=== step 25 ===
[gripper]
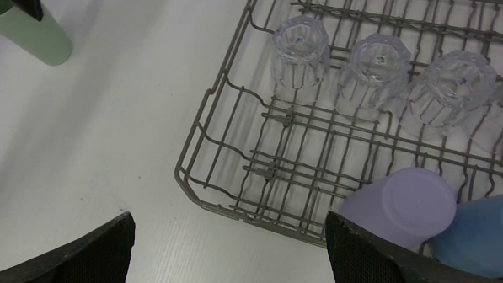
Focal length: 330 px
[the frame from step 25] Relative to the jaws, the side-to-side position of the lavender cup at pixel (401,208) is six inches to the right.
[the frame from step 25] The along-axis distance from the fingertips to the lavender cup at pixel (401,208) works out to three inches.
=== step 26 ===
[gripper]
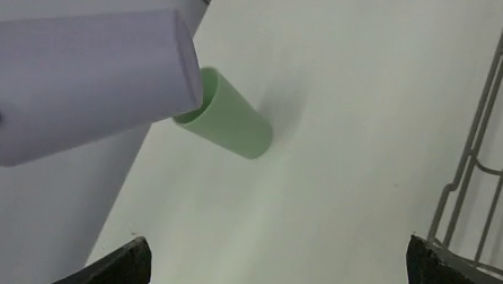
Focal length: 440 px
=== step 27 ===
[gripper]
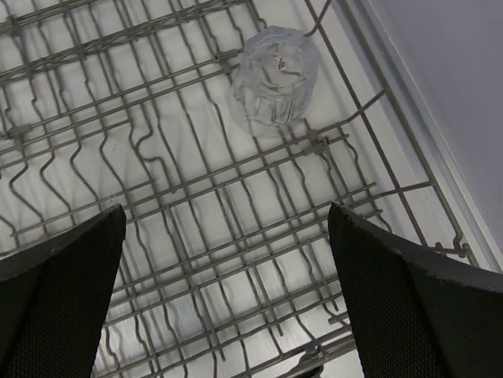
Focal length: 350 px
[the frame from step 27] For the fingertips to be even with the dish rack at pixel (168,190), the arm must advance five inches.
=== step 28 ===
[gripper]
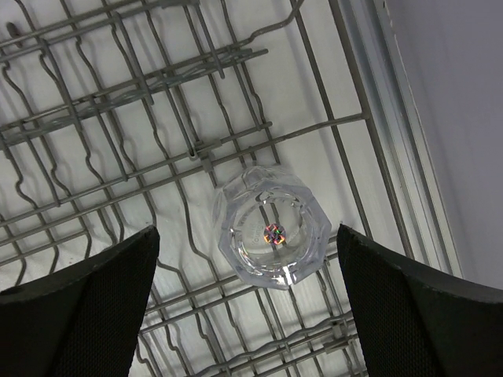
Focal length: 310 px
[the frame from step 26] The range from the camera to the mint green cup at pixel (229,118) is twenty-two inches.
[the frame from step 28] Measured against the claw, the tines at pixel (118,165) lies left.
